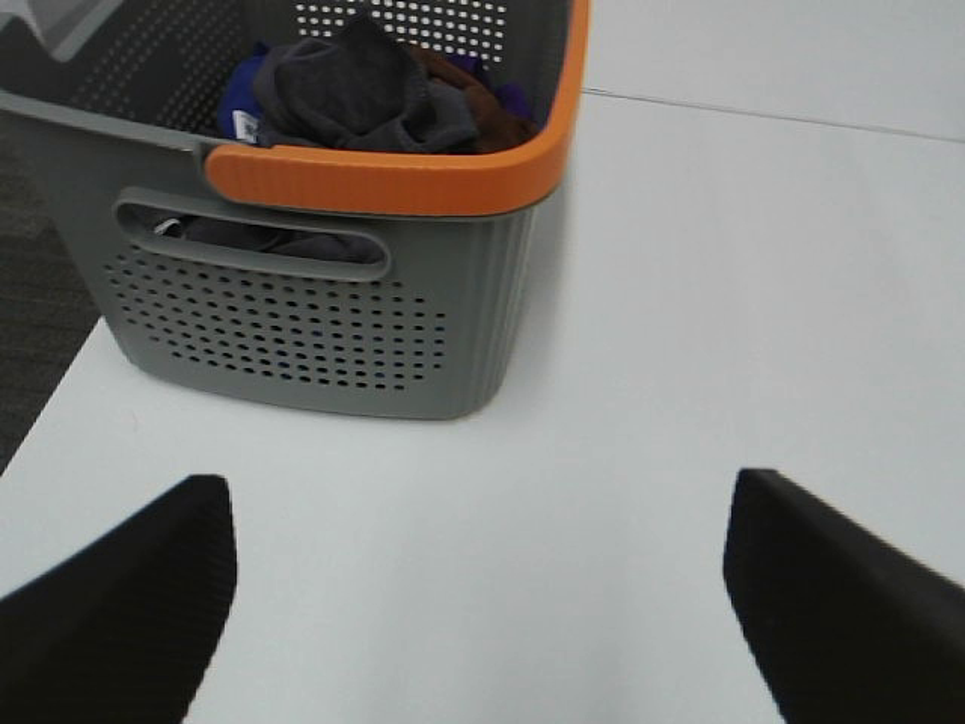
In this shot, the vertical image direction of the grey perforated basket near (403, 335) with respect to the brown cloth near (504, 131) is down.
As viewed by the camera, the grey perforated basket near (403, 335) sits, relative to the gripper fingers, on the left.
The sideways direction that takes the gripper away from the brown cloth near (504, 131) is left.
